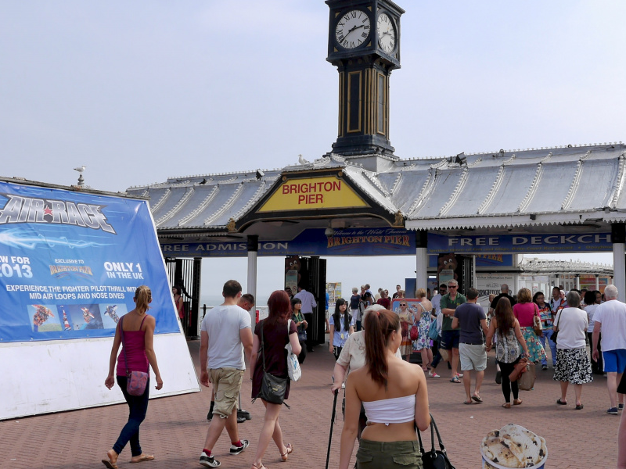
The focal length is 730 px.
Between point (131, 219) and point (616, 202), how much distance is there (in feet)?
31.5

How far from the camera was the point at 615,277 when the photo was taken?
48.9ft

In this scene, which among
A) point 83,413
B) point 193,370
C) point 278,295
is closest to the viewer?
point 278,295

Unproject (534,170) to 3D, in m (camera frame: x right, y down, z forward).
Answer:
(5.28, -1.54, 17.06)

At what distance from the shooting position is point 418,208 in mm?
17576

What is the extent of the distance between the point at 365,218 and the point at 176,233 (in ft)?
19.1

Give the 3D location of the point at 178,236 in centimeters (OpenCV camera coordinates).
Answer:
(-390, 5, 2148)

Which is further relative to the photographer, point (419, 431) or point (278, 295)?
point (278, 295)

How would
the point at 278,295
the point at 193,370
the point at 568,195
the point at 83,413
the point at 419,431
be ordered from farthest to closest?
1. the point at 568,195
2. the point at 193,370
3. the point at 83,413
4. the point at 278,295
5. the point at 419,431

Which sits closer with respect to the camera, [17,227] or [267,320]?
[267,320]

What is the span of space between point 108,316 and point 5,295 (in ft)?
5.31

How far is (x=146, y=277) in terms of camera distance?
39.7 feet

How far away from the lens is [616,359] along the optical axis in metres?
9.73

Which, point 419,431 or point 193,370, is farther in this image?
point 193,370

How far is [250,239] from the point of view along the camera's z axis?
2027 cm

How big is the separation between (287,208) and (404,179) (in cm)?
345

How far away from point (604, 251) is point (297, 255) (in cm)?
837

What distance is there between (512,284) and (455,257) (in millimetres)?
10331

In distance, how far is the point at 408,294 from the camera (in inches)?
785

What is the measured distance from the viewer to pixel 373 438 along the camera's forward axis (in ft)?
13.5

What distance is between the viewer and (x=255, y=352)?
7139 mm

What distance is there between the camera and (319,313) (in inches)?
835

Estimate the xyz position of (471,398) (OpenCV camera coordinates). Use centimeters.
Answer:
(240, 248, 1098)
